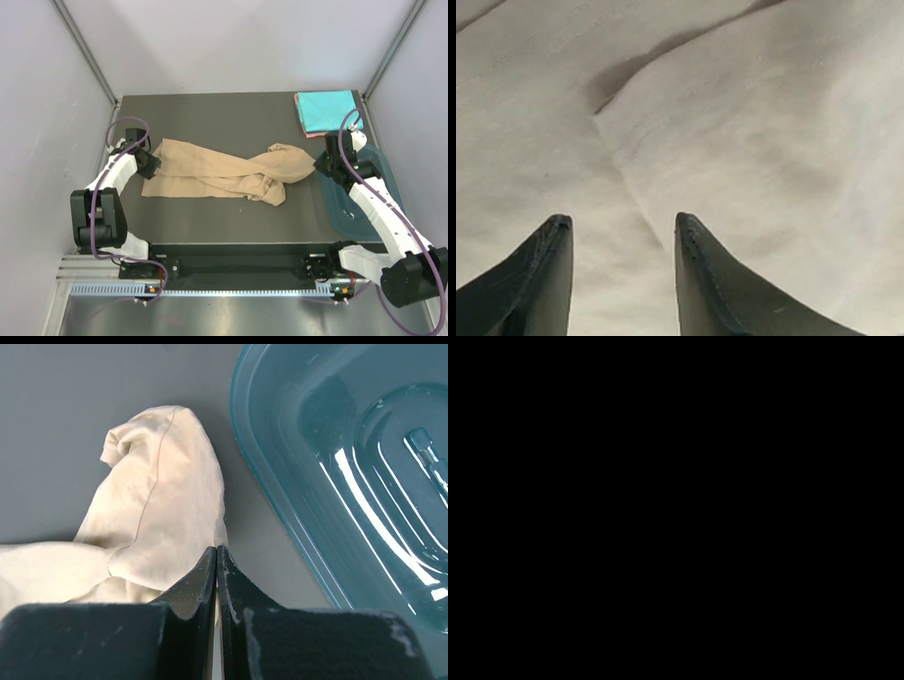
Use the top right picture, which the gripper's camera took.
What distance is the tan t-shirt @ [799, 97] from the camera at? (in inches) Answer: 7.9 in
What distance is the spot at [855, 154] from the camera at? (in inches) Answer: 8.6 in
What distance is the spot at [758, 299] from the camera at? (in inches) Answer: 3.6 in
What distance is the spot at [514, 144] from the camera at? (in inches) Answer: 7.2 in
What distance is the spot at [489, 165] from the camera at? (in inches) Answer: 7.2 in
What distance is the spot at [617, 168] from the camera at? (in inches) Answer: 8.1 in
